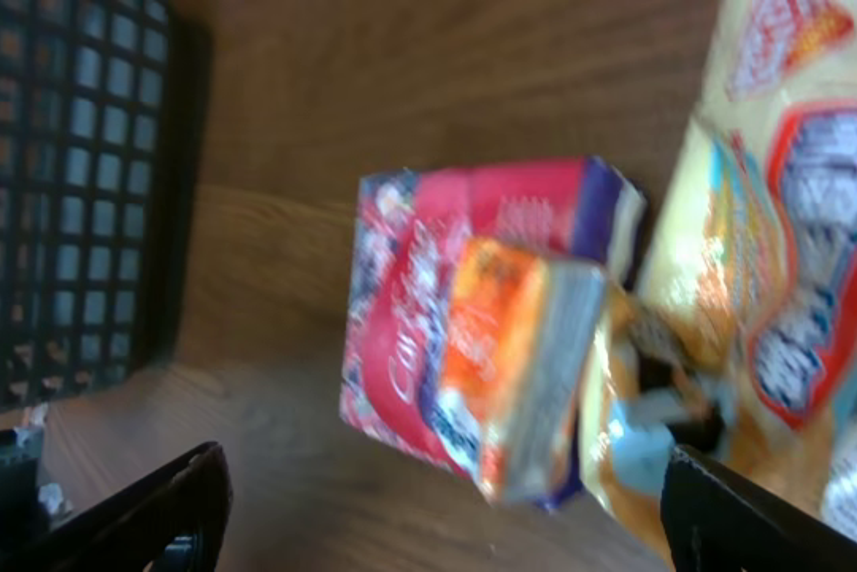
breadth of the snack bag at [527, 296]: 4.2 centimeters
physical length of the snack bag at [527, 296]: 7.2 centimeters
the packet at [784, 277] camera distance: 14.6 centimeters
